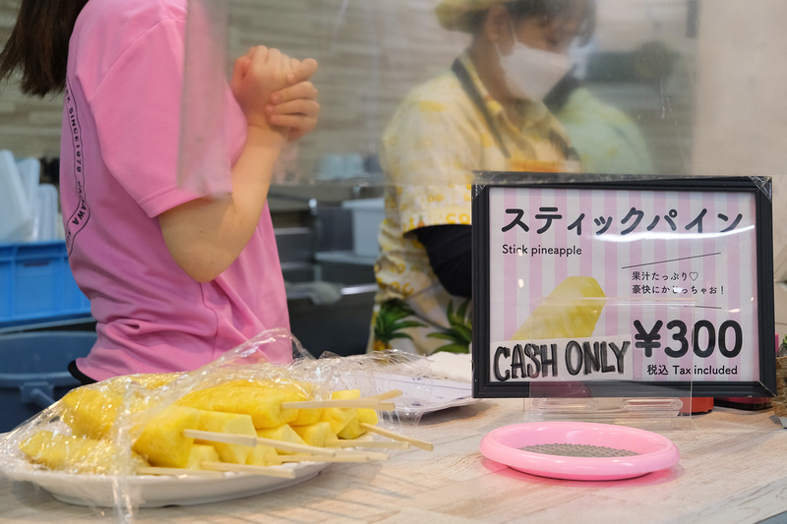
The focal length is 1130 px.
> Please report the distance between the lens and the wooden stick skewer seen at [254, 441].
Close to 101 cm.
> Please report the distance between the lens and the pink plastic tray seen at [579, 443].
Close to 124 cm.
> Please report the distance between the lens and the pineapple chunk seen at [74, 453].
Close to 108 cm.
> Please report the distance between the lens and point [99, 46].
Close to 143 cm.
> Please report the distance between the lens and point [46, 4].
Close to 167 cm.
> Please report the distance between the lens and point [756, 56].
Close to 124 cm.
